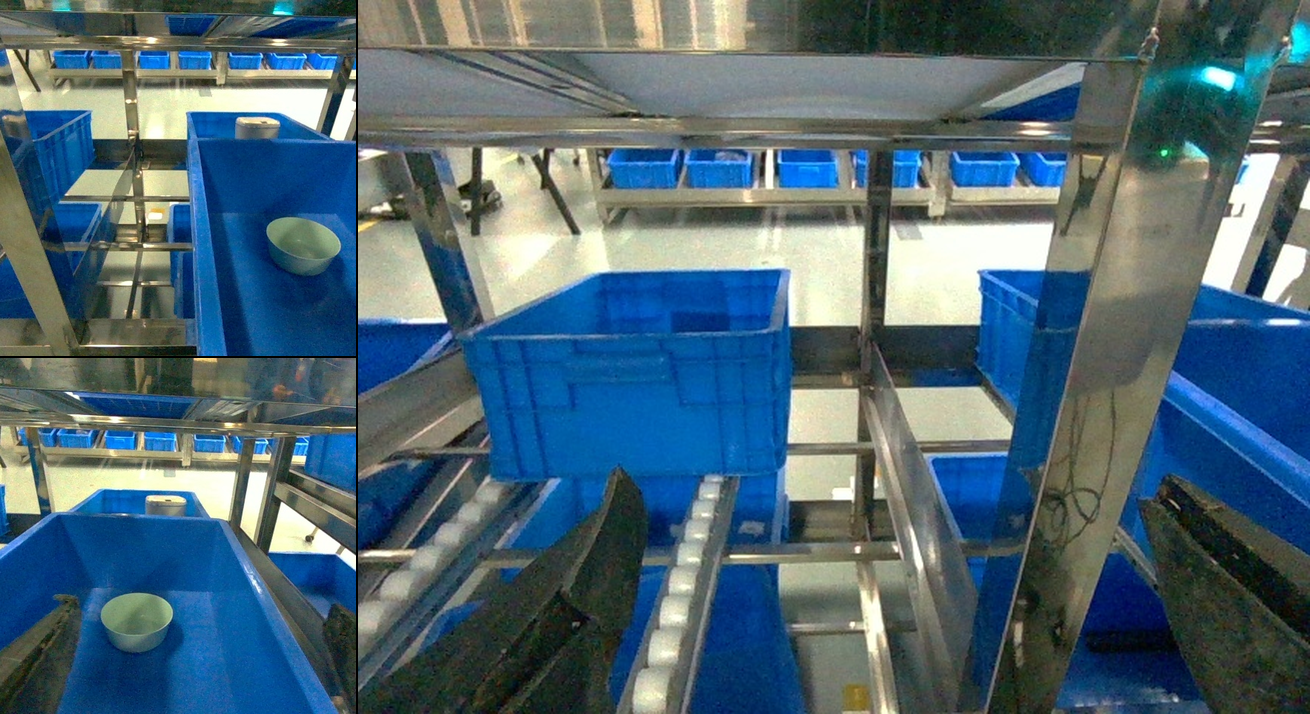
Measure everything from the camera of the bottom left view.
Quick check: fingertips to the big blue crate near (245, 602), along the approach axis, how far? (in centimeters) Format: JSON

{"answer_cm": 21.8}

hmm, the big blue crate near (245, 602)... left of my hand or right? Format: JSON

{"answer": "right"}

